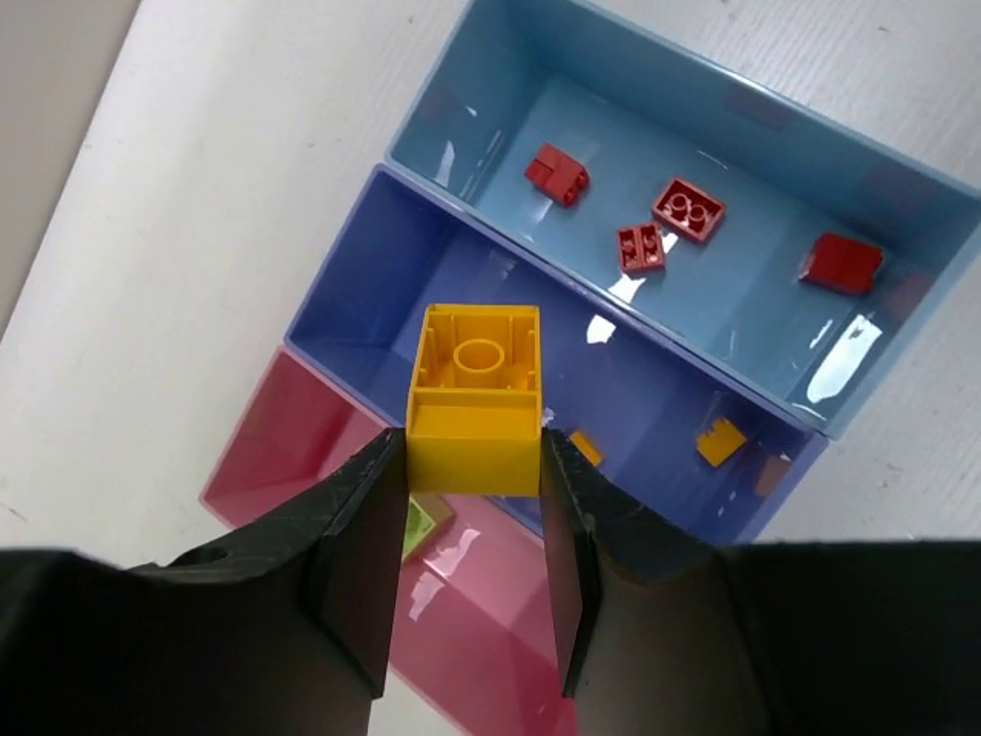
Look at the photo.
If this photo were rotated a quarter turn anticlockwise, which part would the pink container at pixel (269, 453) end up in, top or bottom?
bottom

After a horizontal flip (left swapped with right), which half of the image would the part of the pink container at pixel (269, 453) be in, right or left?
right

